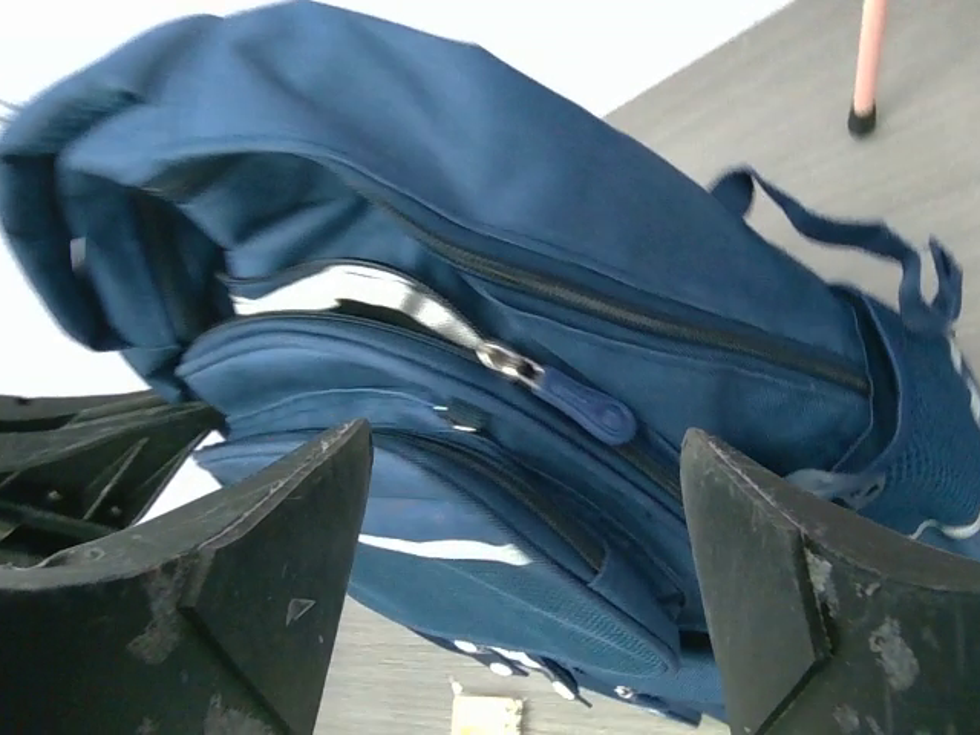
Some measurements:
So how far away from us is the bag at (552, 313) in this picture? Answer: 168 mm
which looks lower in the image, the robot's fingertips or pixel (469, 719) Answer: pixel (469, 719)
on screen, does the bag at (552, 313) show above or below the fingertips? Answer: above
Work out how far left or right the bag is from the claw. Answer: right 7 mm
